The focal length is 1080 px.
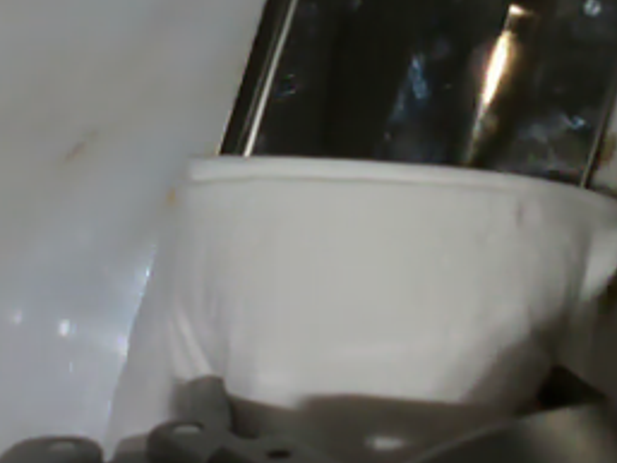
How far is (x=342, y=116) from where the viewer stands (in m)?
0.277

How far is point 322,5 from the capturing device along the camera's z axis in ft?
0.909

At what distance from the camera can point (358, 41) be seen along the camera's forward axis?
276mm

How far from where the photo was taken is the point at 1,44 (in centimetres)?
33.4

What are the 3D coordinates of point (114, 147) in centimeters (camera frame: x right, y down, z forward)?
(-6.0, -2.6, 33.0)

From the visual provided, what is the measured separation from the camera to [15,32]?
33.4 centimetres

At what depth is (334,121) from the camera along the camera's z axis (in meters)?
0.277

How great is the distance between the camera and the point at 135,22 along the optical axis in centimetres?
33.1

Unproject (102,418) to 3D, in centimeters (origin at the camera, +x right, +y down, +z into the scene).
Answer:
(-6.2, 5.6, 32.6)

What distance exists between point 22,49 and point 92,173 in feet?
0.152

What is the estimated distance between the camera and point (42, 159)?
331 millimetres

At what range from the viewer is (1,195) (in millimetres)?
332

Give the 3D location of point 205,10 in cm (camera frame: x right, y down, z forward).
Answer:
(-3.2, -6.8, 33.0)
